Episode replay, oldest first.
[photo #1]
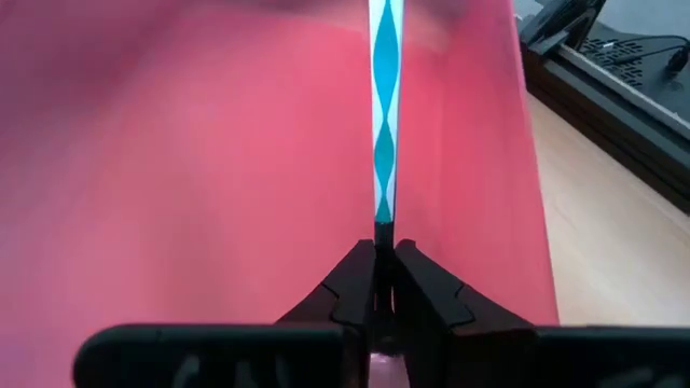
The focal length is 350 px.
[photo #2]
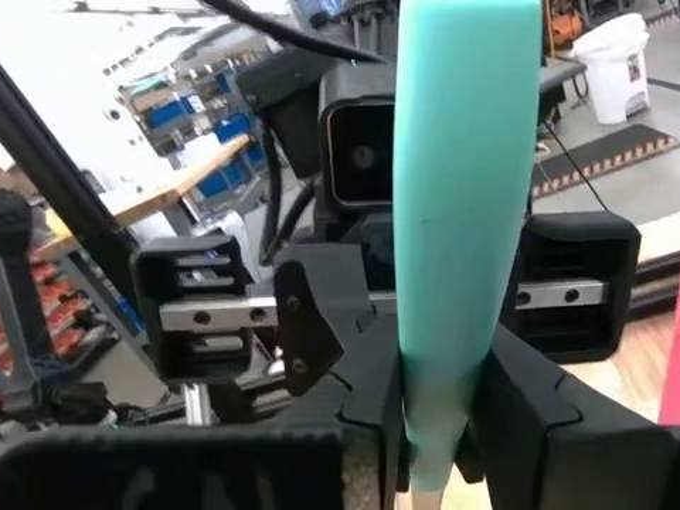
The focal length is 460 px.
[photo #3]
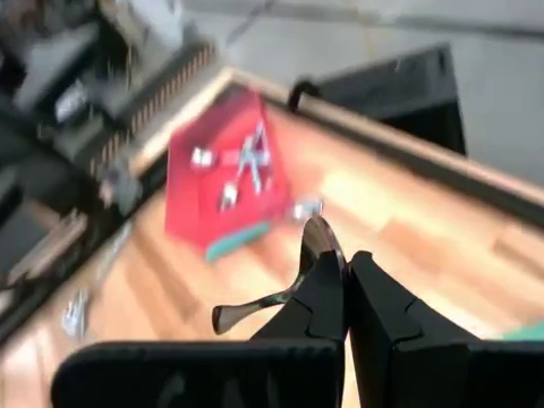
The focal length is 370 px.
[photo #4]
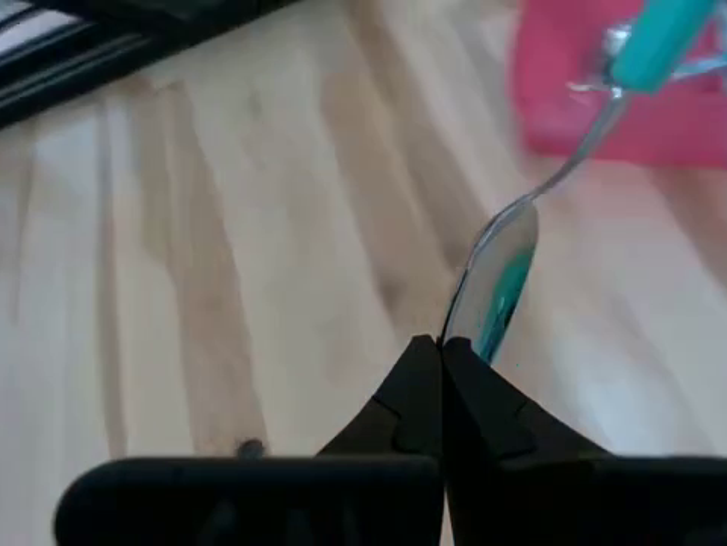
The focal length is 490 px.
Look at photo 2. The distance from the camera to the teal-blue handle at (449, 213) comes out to 6 cm.
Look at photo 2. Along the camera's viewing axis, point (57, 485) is 4 cm out.
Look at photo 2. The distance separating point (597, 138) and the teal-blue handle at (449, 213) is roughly 353 cm.
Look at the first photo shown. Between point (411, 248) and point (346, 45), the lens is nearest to point (411, 248).
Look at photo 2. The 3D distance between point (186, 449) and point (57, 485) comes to 1 cm.
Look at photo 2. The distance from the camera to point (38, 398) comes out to 63 cm.
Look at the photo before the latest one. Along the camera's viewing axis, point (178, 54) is 343 cm out.
